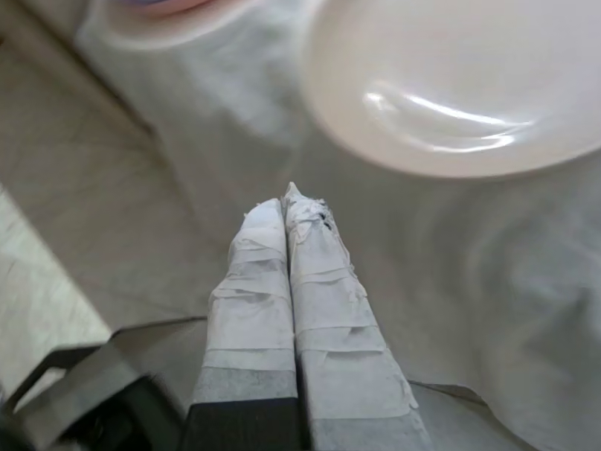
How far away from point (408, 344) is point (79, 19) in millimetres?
466

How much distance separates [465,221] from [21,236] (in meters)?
1.141

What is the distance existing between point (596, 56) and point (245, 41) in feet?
0.701

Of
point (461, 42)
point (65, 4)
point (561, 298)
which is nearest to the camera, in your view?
point (561, 298)

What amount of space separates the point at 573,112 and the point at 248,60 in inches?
8.12

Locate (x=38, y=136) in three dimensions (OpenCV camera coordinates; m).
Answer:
(-0.725, -0.247, 1.262)

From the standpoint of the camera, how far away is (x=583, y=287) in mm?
236

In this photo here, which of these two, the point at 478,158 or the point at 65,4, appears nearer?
the point at 478,158

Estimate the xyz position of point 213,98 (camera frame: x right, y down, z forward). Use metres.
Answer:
(-0.066, -0.096, 0.361)

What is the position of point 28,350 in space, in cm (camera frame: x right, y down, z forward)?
(-56.5, 26.1, 93.6)

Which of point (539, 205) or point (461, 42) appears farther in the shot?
point (461, 42)

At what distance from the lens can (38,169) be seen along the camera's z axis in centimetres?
119.7

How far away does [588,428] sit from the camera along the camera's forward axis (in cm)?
28.0

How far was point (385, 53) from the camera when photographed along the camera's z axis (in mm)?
295

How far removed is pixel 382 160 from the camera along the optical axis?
0.860 feet

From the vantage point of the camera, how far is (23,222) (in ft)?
3.689

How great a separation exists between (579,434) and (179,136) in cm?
34.5

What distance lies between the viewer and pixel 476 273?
26.3 centimetres

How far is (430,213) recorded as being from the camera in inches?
10.46

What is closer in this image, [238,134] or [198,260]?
[238,134]

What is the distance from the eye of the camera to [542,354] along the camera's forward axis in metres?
0.264

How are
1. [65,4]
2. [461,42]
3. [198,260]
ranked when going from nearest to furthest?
[461,42] → [65,4] → [198,260]

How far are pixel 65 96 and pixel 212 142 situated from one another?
3.823 ft
